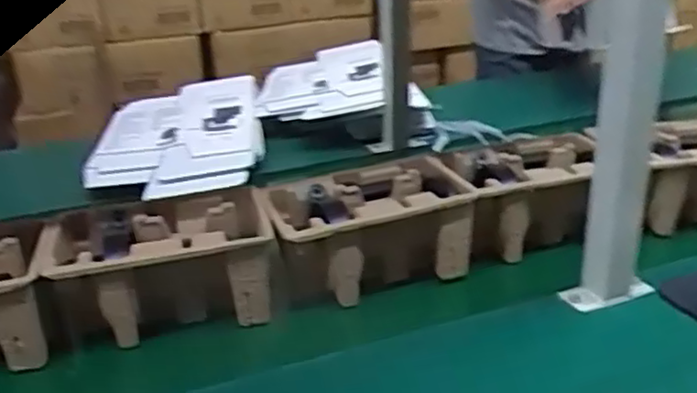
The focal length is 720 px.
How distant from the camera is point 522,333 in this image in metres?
0.725

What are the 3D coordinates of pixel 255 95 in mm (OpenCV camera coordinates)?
(-184, -198, 1417)

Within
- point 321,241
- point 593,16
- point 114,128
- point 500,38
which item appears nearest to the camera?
point 321,241

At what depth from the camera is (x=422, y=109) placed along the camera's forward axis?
130.6 cm

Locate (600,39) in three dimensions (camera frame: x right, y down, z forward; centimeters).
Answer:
(57.2, -35.6, 162.6)

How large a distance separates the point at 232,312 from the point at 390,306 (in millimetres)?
175

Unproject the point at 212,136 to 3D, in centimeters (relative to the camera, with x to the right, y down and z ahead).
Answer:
(-22.5, -9.9, 119.7)

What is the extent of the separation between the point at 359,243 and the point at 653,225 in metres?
0.416

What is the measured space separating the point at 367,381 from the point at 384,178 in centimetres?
29.0

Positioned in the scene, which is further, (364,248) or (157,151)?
(157,151)

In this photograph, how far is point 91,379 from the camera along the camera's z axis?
711mm

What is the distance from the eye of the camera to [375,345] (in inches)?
28.45

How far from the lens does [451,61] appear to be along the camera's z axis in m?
2.575

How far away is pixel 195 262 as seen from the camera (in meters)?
0.724

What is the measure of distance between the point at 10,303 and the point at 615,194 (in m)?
0.641

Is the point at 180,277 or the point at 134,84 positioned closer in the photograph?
the point at 180,277

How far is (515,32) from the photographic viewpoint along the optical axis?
1787 mm

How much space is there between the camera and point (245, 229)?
0.765 meters

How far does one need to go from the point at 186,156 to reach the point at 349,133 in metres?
0.302

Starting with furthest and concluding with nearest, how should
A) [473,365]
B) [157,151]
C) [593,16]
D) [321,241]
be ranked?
[593,16] > [157,151] > [321,241] > [473,365]

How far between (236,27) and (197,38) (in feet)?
0.797

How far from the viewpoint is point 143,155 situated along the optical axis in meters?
1.183

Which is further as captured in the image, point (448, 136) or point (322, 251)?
point (448, 136)
